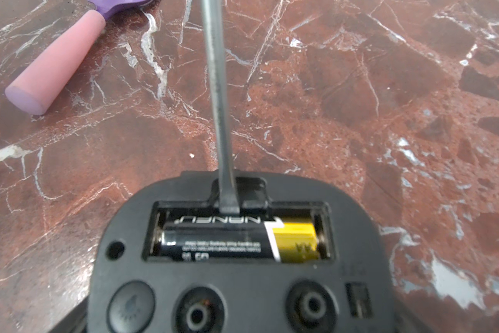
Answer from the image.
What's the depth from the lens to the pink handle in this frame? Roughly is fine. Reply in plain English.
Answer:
The pink handle sits 18 centimeters from the camera.
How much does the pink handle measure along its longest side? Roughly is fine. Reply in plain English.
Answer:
Measured end to end, the pink handle is approximately 10 centimeters.
